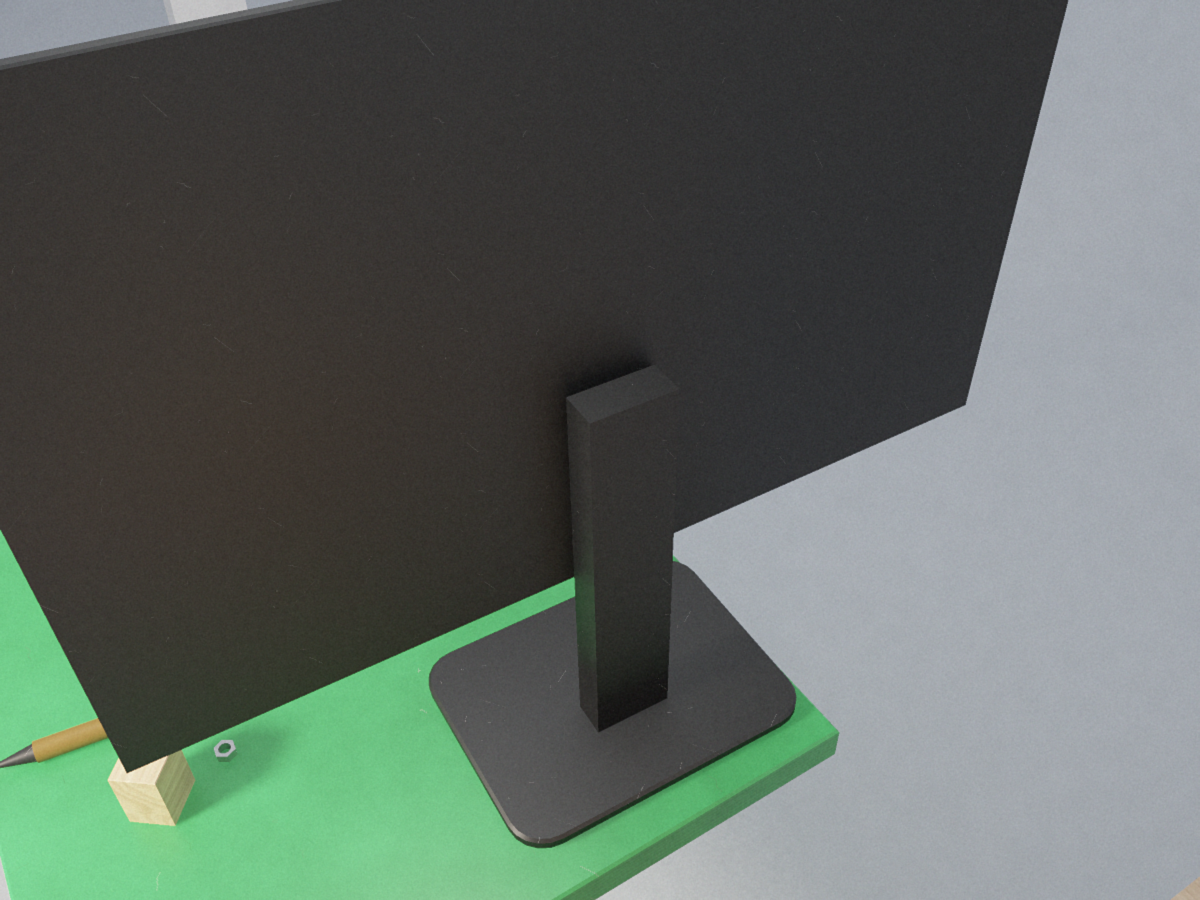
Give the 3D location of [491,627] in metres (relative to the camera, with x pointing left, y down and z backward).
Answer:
(0.081, 0.132, -0.838)

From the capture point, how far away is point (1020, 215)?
2.486m

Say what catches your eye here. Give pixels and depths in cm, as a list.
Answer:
- monitor [479,345]: 54.5 cm

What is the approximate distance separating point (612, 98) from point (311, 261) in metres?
0.152

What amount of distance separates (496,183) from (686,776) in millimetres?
421

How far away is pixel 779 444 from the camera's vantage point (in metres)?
0.718

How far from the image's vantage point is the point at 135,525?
50.3 centimetres

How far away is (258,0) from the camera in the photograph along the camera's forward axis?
11.718 feet

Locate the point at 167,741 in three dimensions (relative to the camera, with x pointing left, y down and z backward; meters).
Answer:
(0.227, 0.153, -0.591)

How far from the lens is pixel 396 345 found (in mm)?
520

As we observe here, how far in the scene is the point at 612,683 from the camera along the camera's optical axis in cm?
72.9

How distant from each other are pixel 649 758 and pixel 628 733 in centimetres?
2.4

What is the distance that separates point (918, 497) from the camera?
181.7 cm

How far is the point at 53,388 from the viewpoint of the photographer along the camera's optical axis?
1.464 feet

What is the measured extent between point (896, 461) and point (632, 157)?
1446 millimetres

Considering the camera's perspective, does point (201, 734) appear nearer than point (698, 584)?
Yes

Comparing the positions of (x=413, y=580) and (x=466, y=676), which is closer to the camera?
(x=413, y=580)

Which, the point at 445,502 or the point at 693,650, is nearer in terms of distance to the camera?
the point at 445,502
